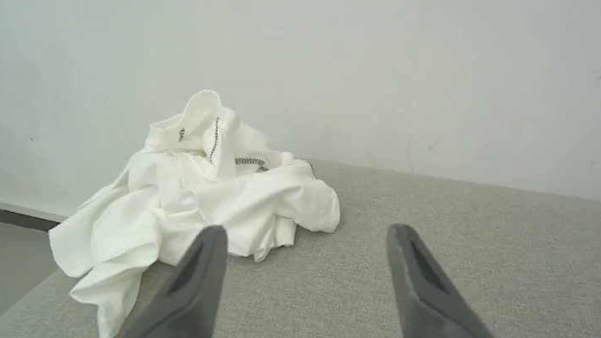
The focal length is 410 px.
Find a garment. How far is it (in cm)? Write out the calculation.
Pixel: (207, 178)
Edges: (57, 263), (286, 152)
Apparent size = sqrt((286 - 57)^2 + (263 - 152)^2) = 254 px
True size ≈ 23.8 cm
Distance = focal length * true size / apparent size = 410 * 23.8 / 254 = 38.4 cm
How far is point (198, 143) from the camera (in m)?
0.434
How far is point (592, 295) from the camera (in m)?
0.303
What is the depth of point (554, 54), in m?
0.540
